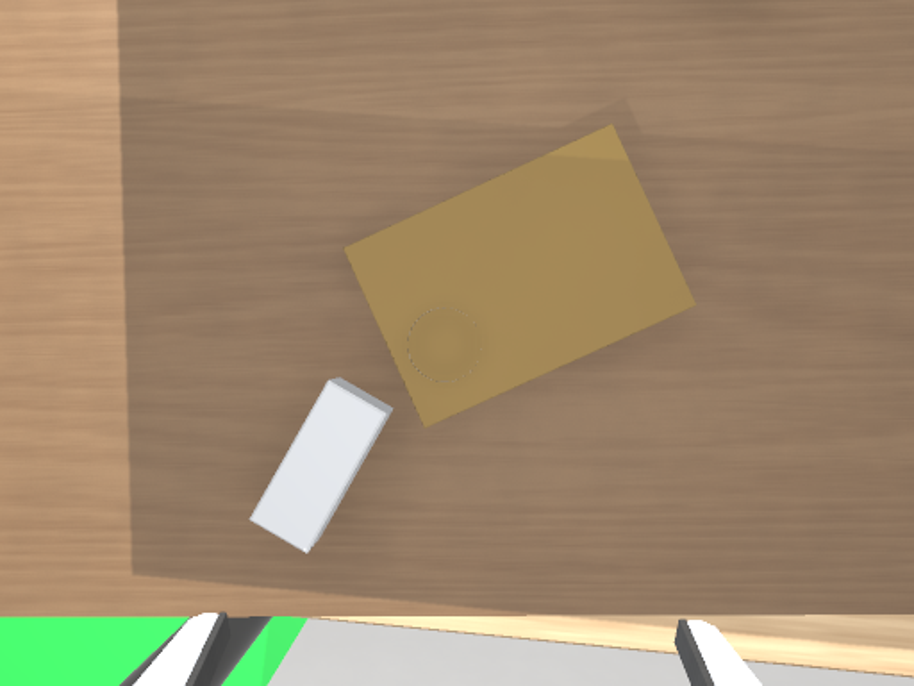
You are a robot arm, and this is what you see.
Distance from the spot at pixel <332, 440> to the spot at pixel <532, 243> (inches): 5.2
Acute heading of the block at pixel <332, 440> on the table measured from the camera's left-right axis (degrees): 60
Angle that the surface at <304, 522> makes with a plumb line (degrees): 90
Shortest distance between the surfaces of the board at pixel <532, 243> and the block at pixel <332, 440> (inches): 0.4
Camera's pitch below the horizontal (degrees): 88
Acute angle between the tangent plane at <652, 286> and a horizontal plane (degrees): 0
